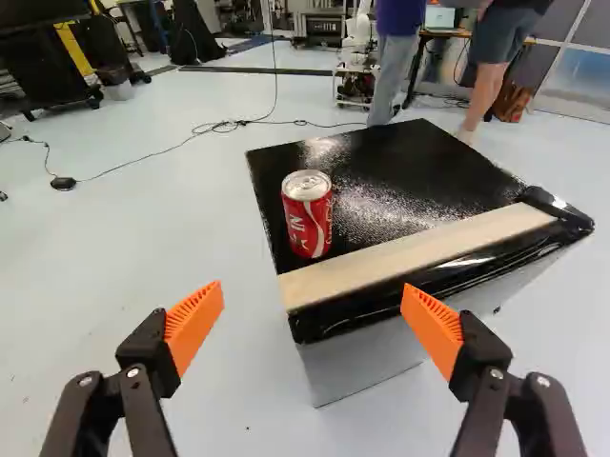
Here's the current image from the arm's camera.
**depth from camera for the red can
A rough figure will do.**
0.3 meters

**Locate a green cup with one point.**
no green cup in this image

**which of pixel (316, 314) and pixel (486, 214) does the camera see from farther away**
pixel (486, 214)

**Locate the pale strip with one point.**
(419, 256)

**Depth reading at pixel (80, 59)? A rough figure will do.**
3.1 meters

